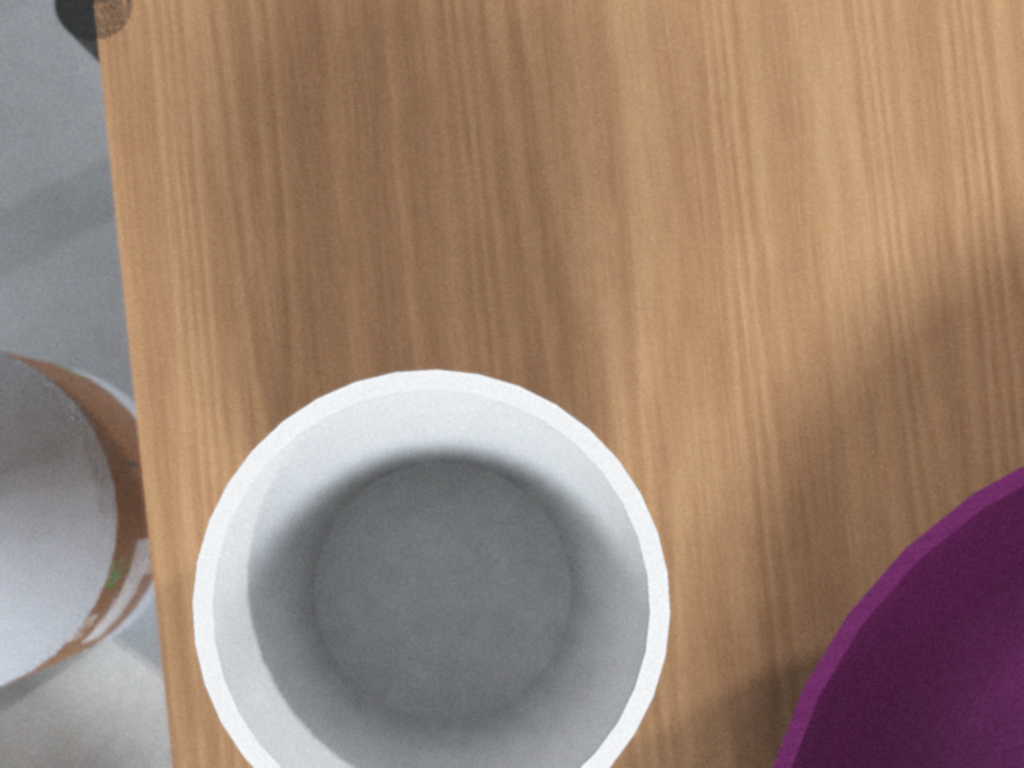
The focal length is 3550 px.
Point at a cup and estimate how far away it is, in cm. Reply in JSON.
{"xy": [431, 585], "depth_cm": 64.9}
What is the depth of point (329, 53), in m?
0.66
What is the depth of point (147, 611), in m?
0.91
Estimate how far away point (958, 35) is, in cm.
65.5
